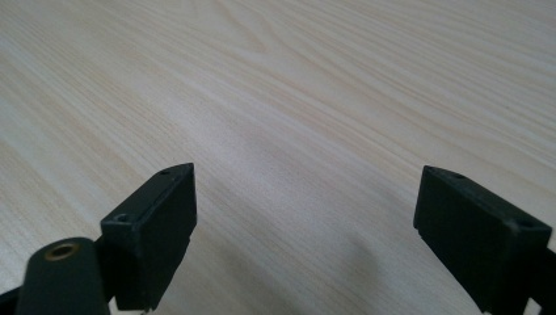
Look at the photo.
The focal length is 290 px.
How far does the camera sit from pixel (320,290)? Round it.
Its depth is about 0.11 metres.
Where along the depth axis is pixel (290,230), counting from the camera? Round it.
Depth: 0.12 metres.
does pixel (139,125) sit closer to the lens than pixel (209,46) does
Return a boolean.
True
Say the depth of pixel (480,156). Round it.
The depth is 0.15 metres.
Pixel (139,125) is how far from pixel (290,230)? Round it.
Around 0.09 metres.
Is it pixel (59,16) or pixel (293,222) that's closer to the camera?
The closer one is pixel (293,222).
